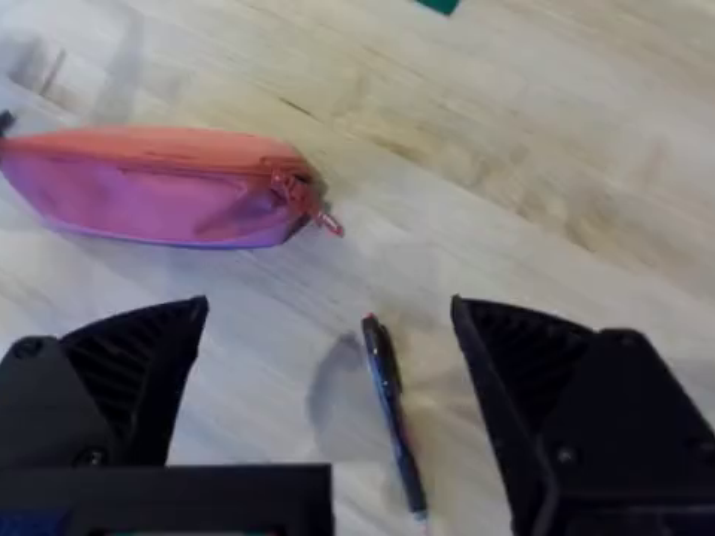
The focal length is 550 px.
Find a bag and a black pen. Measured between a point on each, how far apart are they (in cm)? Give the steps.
Bag: at (180, 186), depth ≈ 33.8 cm
Black pen: at (383, 364), depth ≈ 36.6 cm
Offset across the image ≈ 17.3 cm
Depth offset = 36.6 - 33.8 = 2.8 cm
Straight-line distance = √(offset across the image² + depth offset²) = √(17.3² + 2.8²) = 17.5 cm
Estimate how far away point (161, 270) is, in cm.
41.8
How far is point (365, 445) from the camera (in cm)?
36.7
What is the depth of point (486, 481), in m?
0.349
